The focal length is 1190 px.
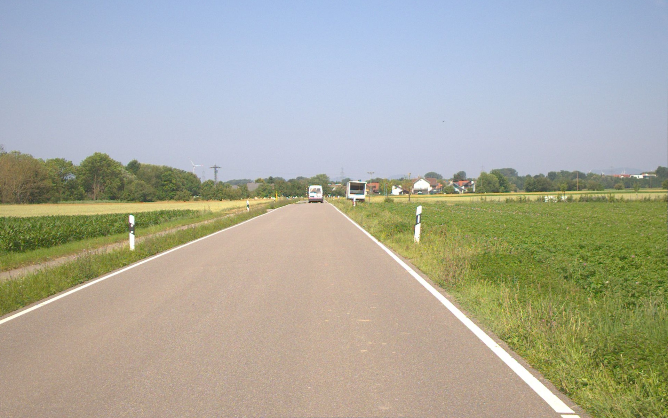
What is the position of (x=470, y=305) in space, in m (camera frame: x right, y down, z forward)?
(1.76, 1.27, 15.15)

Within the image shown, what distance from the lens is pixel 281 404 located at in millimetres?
8327

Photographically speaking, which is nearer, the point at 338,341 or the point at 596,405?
the point at 596,405

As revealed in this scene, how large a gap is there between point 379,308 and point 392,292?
2.22 meters

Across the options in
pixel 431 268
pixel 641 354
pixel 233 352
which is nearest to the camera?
pixel 641 354

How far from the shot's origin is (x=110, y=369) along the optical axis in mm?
10186

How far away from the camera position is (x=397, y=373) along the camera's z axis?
969 cm

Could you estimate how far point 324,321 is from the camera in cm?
1332

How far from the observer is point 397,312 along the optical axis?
14250 millimetres

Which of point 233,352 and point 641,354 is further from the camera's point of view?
point 233,352

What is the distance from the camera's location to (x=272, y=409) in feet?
26.9

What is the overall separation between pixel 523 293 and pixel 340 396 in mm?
5301

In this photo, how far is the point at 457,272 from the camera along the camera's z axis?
58.9ft

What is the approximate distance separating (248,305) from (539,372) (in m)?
5.90

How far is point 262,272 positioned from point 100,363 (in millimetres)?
10084

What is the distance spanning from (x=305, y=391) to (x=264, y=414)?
1.01 m

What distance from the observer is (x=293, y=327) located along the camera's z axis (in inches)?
505

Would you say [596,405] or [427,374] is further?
[427,374]

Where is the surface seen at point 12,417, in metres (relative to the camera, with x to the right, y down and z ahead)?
(-2.18, 1.44, 8.16)

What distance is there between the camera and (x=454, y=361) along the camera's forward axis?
10.4 metres

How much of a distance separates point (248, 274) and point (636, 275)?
21.6 feet

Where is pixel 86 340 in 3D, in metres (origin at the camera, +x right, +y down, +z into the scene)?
(-2.54, 1.39, 12.35)

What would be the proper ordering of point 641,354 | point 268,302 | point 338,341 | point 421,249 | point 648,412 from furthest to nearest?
1. point 421,249
2. point 268,302
3. point 338,341
4. point 641,354
5. point 648,412
